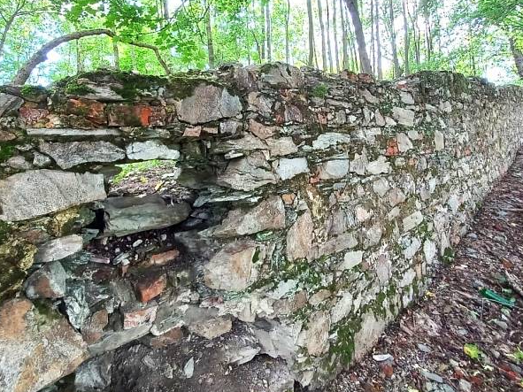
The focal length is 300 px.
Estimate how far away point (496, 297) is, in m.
2.768
